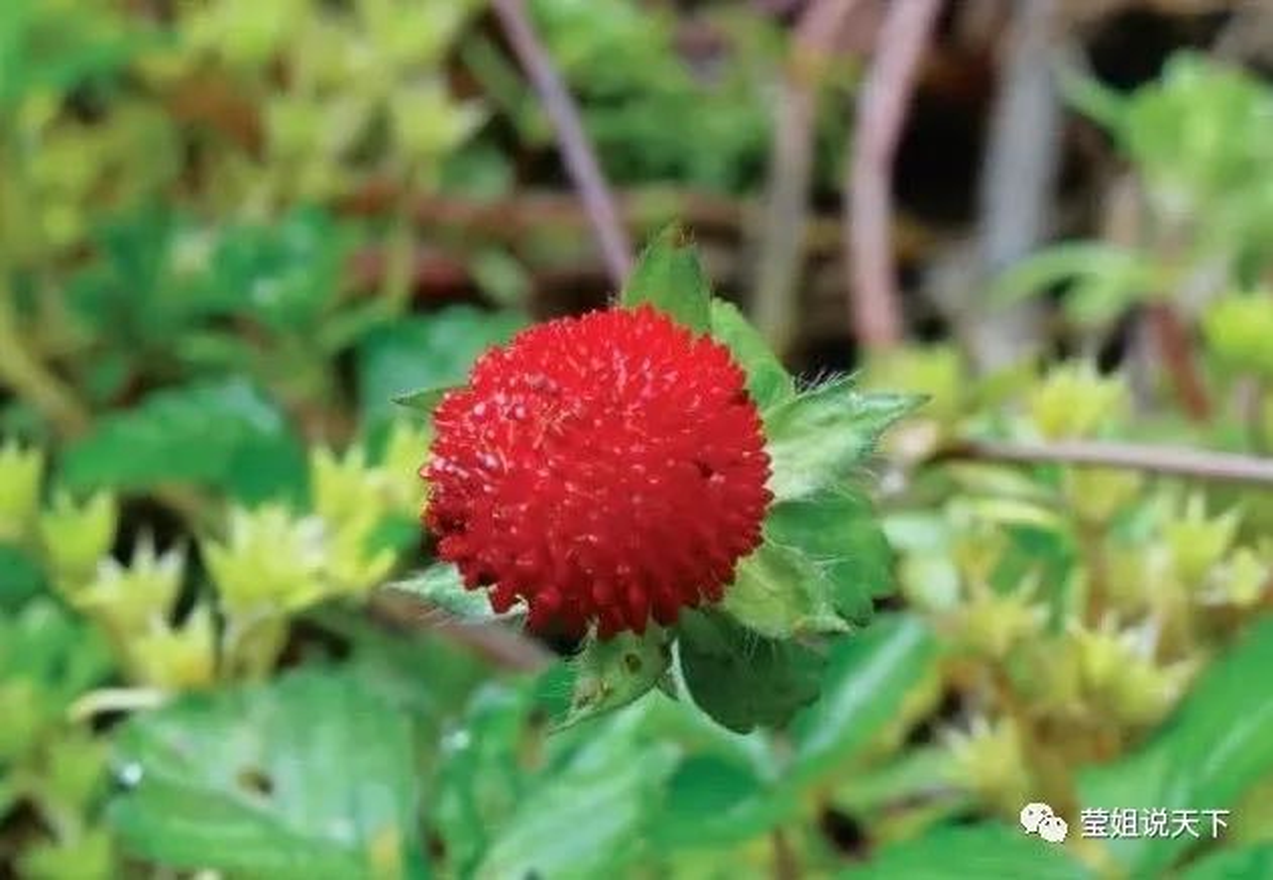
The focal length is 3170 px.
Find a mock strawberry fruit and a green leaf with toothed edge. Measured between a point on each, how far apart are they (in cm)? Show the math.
Mock strawberry fruit: at (600, 473), depth ≈ 10.7 cm
Green leaf with toothed edge: at (828, 434), depth ≈ 11.4 cm
Offset across the image ≈ 0.8 cm
Depth offset = 11.4 − 10.7 = 0.7 cm
Distance = √(offset across the image² + depth offset²) = √(0.8² + 0.7²) = 1.1 cm
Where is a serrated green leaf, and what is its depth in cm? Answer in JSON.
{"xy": [192, 445], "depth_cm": 15.6}
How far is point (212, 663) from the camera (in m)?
0.141
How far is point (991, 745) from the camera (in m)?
0.137
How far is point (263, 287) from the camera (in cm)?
16.6
